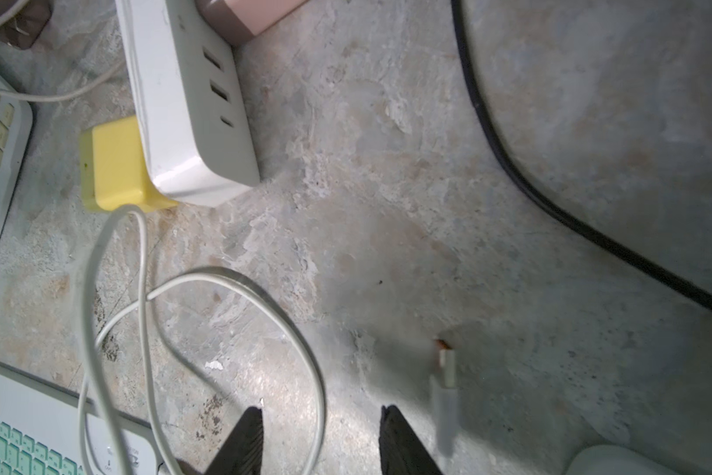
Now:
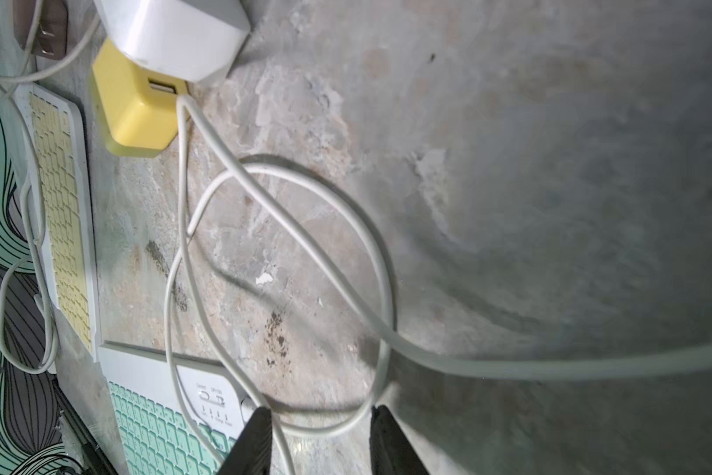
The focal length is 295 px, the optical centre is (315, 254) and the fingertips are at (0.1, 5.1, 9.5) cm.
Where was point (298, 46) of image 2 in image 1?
[293, 216]
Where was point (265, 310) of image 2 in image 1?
[207, 391]
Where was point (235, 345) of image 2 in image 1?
[165, 410]
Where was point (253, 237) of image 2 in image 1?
[213, 328]
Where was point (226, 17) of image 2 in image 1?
[244, 181]
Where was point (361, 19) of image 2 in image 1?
[343, 230]
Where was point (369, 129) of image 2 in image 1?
[331, 300]
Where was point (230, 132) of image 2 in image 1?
[216, 238]
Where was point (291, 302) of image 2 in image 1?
[235, 393]
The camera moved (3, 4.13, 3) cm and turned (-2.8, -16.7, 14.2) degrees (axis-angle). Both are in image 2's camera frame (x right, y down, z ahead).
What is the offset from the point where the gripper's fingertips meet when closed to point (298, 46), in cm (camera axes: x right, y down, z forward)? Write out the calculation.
In image 1: (293, 216)
Lens distortion: small
Corrected for the turn = (293, 216) rotated by (2.8, 16.7, -14.2) degrees = (368, 196)
Shift in y = 196 − 46 = 150 px
Pixels from centre = 196 − 254 = -58 px
Depth = (focal length × move down − pixels from centre × move ahead) ÷ shift = (295 × 4.13 − (-58) × 3) ÷ 150 = (1218.35 − (-174)) ÷ 150 = 1392.35 ÷ 150 = 9.3 cm
Right of the camera ≈ -0.5 cm
Down from the camera ≈ -6.1 cm
From the fingertips = (right, down, depth) − fingertips = (-0.5, -6.1, 9.3) − (0.1, 5.1, 9.5) = (-0.6, -11.2, -0.2) cm
Between the fingers? no
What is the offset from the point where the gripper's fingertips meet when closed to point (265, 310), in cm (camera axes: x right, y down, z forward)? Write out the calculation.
In image 1: (207, 391)
Lens distortion: small, but non-square pixels can throw off triangulation
Depth ≈ 13.4 cm
Right of the camera = (x − centre x) × depth ÷ focal length = (265 − 315) × 13.4 ÷ 295 = -2.3 cm
Down from the camera = (y − centre y) × depth ÷ focal length = (310 − 254) × 13.4 ÷ 295 = 2.5 cm
From the fingertips = (right, down, depth) − fingertips = (-2.3, 2.5, 13.4) − (0.1, 5.1, 9.5) = (-2.4, -2.6, 3.9) cm
Between the fingers? no
